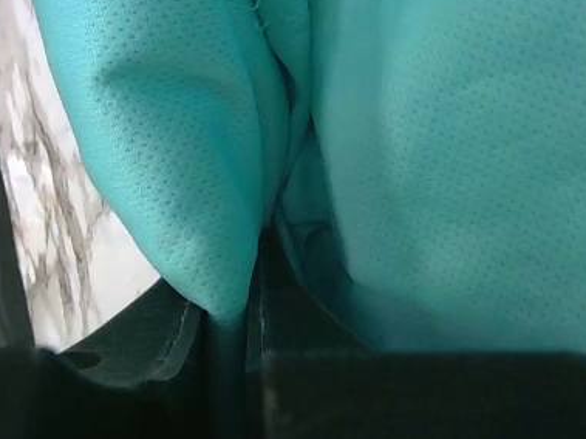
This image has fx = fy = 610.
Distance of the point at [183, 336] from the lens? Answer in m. 0.086m
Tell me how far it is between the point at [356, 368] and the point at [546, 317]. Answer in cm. 7.5cm
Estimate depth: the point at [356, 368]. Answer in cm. 3.5cm
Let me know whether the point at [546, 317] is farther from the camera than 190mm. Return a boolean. False
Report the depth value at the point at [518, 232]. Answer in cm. 9.9cm
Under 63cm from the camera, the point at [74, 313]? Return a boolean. True
